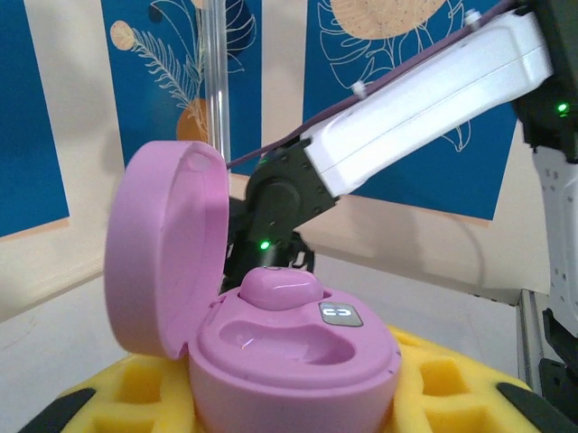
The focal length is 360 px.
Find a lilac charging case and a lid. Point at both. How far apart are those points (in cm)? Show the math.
Lilac charging case: pixel (246, 351), depth ≈ 5.8 cm
Lid: pixel (179, 216), depth ≈ 7.6 cm
Gap across the image ≈ 2.8 cm
Depth gap = 7.6 - 5.8 = 1.8 cm
Distance = √(gap across the image² + depth gap²) = √(2.8² + 1.8²) = 3.3 cm
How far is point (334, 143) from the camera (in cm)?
27.2
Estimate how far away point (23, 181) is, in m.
0.560
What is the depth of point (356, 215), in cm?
81.5
